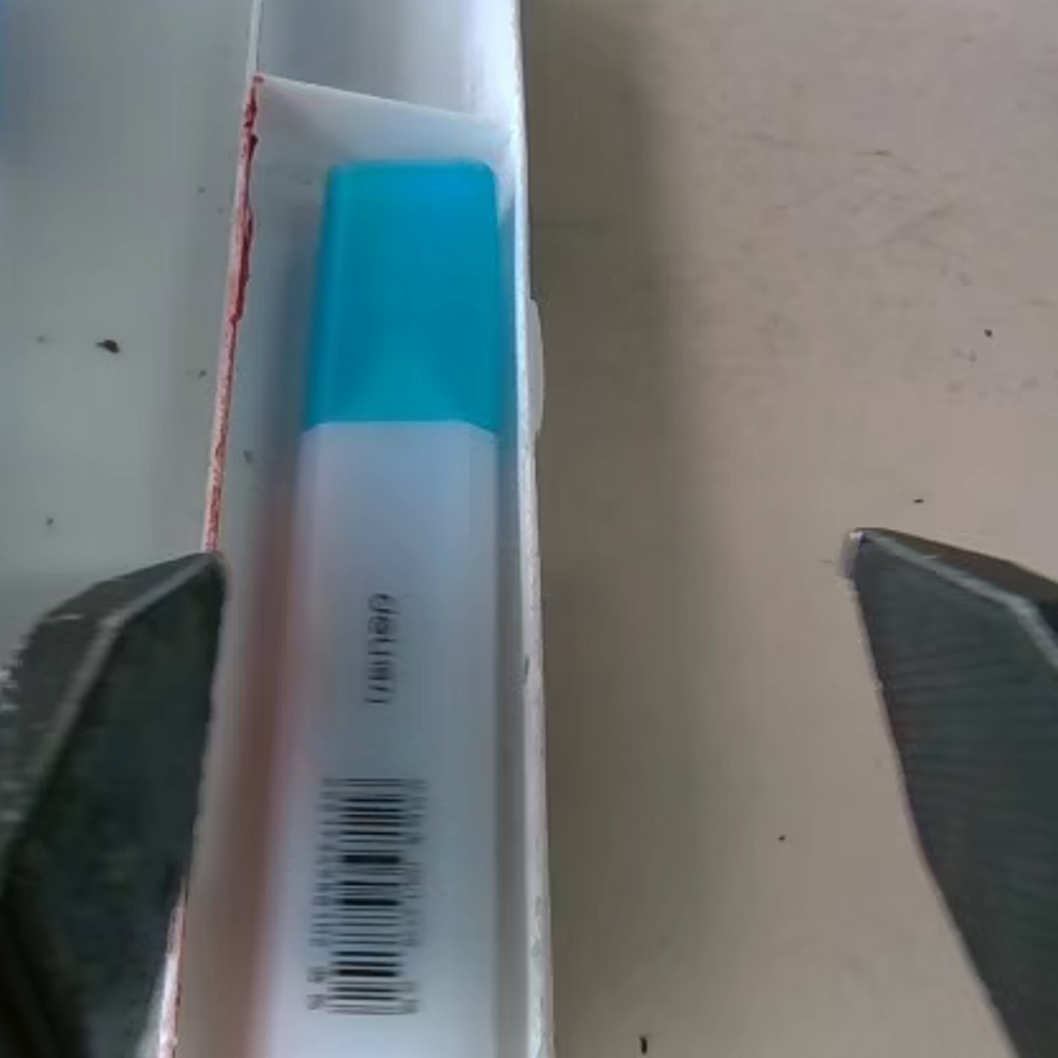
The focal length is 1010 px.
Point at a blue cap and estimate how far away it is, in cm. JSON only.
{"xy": [412, 338], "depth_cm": 11.8}
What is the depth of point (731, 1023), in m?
0.114
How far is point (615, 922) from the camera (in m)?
0.115
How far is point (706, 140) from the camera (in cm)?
16.3
